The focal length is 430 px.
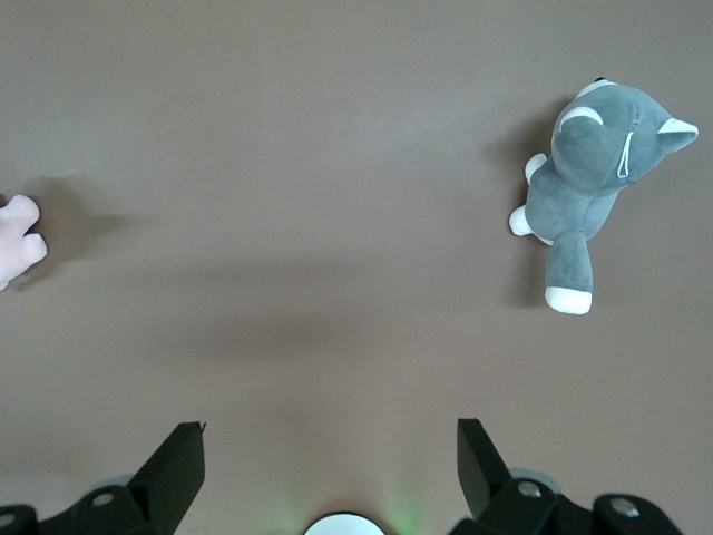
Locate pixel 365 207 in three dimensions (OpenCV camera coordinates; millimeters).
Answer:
(9, -86, 606)

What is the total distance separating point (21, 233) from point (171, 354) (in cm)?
26.2

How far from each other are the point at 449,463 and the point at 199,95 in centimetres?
65.7

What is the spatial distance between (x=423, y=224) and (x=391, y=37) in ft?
0.82

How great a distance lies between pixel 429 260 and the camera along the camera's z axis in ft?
2.03

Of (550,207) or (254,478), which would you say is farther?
(254,478)

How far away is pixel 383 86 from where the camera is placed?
1.887 feet

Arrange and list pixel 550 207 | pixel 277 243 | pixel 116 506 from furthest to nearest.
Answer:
pixel 277 243 → pixel 550 207 → pixel 116 506

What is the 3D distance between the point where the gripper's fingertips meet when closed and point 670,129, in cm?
46.3

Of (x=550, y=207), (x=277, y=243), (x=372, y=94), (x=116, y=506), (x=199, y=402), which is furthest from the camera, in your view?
(x=199, y=402)

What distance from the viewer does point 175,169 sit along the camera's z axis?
1.971 ft

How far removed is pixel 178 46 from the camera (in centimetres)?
57.1

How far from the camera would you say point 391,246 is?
61.5cm

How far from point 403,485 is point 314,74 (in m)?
0.63

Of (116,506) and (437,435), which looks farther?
(437,435)

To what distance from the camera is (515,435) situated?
0.67m

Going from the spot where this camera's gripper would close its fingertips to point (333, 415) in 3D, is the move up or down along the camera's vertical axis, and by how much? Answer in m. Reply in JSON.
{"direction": "down", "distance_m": 0.166}

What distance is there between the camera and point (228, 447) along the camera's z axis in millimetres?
679

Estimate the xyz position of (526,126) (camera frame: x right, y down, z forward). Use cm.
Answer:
(22.6, -19.3, 58.0)

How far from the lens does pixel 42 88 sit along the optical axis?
58.4 cm

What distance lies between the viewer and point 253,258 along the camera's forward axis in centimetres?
62.2

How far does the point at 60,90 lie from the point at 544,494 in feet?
2.38

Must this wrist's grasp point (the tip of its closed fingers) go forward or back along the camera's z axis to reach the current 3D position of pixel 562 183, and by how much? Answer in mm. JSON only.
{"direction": "forward", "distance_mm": 342}

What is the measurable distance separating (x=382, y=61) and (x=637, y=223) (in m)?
0.42

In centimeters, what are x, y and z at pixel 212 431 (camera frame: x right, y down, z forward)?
(-23.1, 25.6, 67.5)

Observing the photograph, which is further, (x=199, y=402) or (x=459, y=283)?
(x=199, y=402)

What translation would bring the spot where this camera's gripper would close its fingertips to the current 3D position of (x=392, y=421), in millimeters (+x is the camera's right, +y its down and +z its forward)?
(63, 176, 502)
